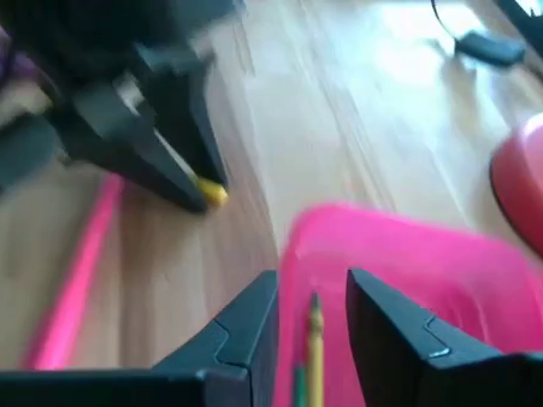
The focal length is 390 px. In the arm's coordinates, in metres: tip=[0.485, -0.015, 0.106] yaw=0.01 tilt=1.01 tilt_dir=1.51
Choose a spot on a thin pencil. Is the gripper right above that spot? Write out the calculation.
Thin pencil: at (314, 349)
Going straight down, the gripper lands at: (269, 381)
Gap right in the image ~ 0.022 m
Gap up in the image ~ 0.015 m
Image right, in the arm's axes = (cos(yaw), sin(yaw)) = (cos(0.01), sin(0.01)) = (1.000, 0.010)
Image up, in the arm's axes = (-sin(yaw), cos(yaw)) = (-0.010, 1.000)
Move = gap right * image right + gap up * image up = 0.022 * (1.000, 0.010) + 0.015 * (-0.010, 1.000) = (0.022, 0.015) m
New position = tip + move = (0.485, -0.015) + (0.022, 0.015) = (0.507, 0.000) m
Length of the move = sqrt(0.022**2 + 0.015**2) = 0.027 m
Lined up (within 0.02 m)? 0.027 >= 0.02, so no
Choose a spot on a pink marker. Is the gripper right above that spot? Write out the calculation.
Pink marker: at (75, 284)
Going straight down, the gripper lands at: (269, 381)
Gap right in the image ~ -0.100 m
Gap up in the image ~ 0.040 m
Image right, in the arm's axes = (cos(yaw), sin(yaw)) = (cos(0.01), sin(0.01)) = (1.000, 0.010)
Image up, in the arm's axes = (-sin(yaw), cos(yaw)) = (-0.010, 1.000)
Move = gap right * image right + gap up * image up = -0.100 * (1.000, 0.010) + 0.040 * (-0.010, 1.000) = (-0.100, 0.039) m
New position = tip + move = (0.485, -0.015) + (-0.100, 0.039) = (0.385, 0.024) m
Length of the move = sqrt((-0.100)**2 + 0.039**2) = 0.107 m
Lined up (within 0.02 m)? 0.107 >= 0.02, so no
